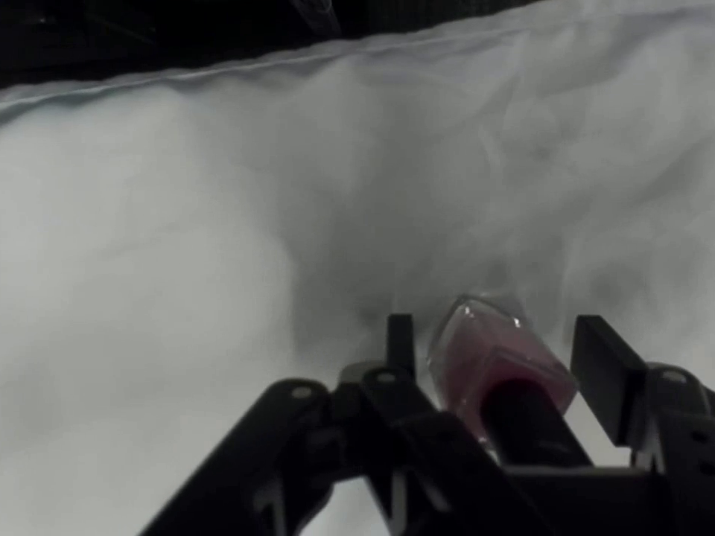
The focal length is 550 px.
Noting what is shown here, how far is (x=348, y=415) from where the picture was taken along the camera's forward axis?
0.12 meters

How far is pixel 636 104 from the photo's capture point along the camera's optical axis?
0.522ft

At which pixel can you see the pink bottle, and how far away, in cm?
(497, 362), 13.3 cm

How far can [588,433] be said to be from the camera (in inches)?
7.42

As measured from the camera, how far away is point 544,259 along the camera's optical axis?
0.563 ft

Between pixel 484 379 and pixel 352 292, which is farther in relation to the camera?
pixel 352 292

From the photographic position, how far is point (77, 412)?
0.18 metres

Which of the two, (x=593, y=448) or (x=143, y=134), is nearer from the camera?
(x=143, y=134)

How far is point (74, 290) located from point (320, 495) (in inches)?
4.11

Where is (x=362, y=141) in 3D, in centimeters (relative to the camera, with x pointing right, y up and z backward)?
(0.2, 3.7, -16.2)

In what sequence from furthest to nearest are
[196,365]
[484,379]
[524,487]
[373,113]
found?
[196,365]
[373,113]
[484,379]
[524,487]

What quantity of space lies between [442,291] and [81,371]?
11.8 cm

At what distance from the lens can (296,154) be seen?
163 mm

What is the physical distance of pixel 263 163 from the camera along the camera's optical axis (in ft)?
0.54

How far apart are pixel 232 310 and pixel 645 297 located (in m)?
0.14

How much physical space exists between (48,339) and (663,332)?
0.20 meters

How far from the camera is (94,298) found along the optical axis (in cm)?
17.4

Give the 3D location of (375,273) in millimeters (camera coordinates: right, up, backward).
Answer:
(6, -2, -173)
